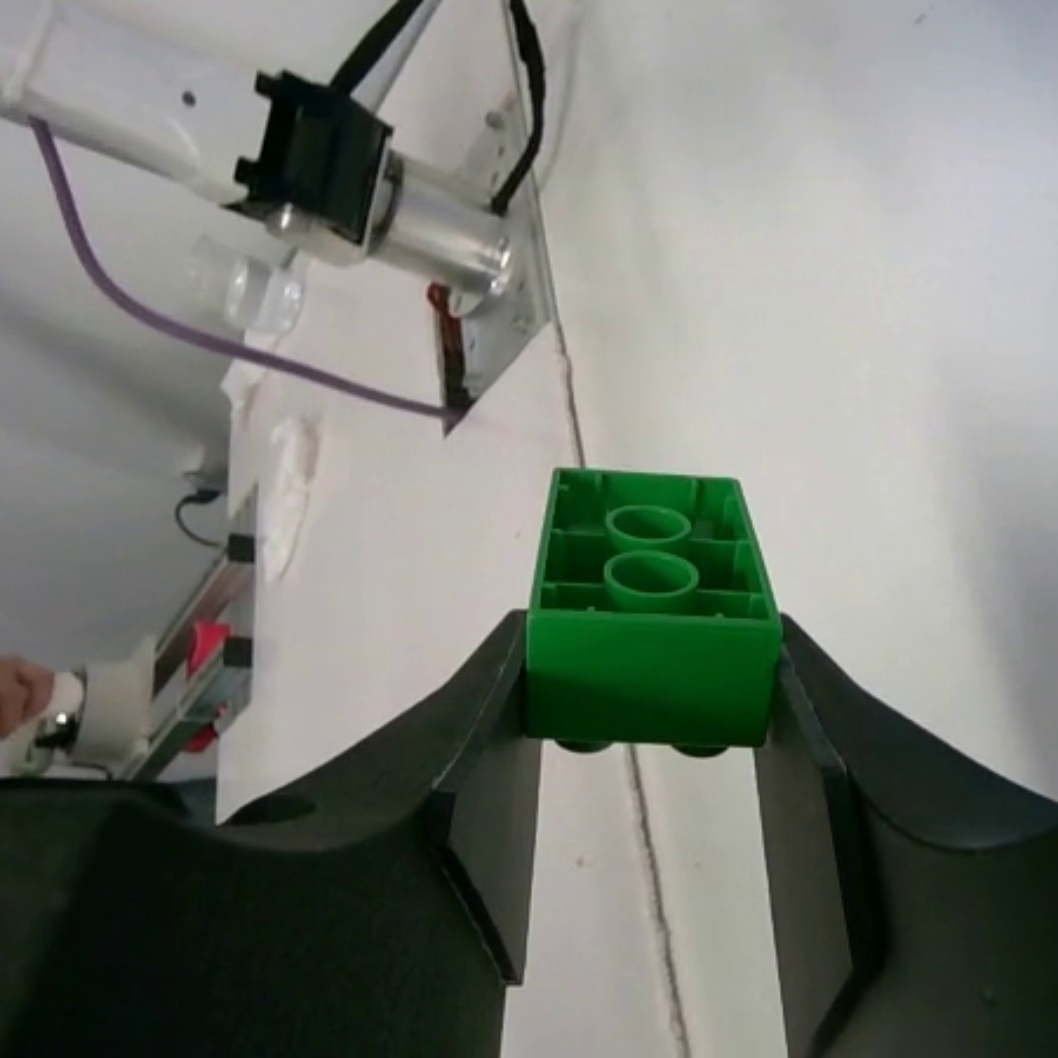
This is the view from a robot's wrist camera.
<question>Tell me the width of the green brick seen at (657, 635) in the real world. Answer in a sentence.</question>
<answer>The true width of the green brick seen at (657, 635) is 3 centimetres.</answer>
